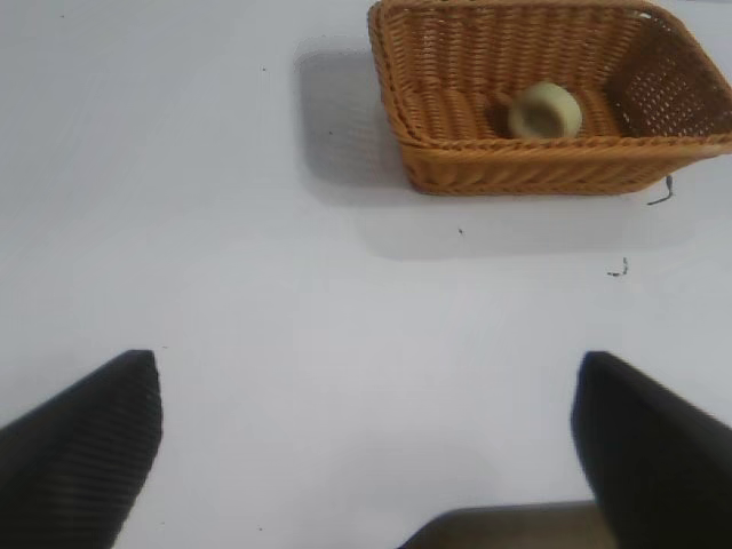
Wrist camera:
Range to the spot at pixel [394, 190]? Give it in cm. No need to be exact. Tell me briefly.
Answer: Approximately 44 centimetres.
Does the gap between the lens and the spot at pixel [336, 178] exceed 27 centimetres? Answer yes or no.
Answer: Yes
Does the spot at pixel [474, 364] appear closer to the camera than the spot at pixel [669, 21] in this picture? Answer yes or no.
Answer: Yes
